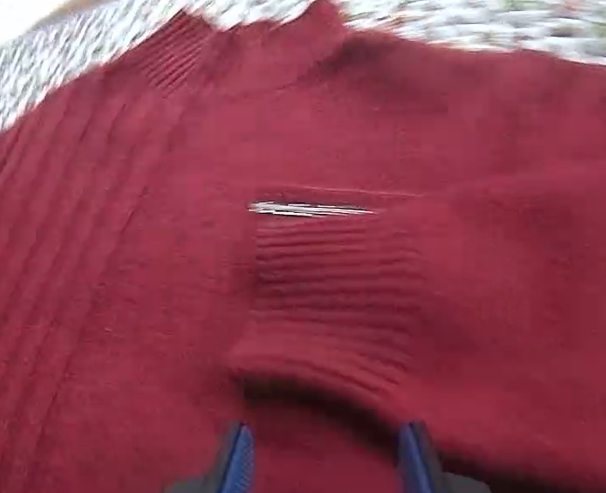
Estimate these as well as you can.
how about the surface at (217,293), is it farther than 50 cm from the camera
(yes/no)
No
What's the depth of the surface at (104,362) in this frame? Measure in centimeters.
20.7 cm
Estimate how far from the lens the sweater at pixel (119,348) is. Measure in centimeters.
20.8 cm
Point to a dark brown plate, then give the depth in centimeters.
I can't find the dark brown plate in this picture.
